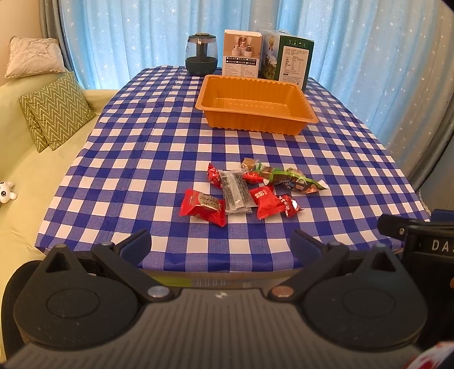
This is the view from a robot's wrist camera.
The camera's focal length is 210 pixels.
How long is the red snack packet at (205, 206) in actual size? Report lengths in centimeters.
6.4cm.

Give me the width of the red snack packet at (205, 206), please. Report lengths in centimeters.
3.6cm.

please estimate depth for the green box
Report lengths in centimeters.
56.4cm.

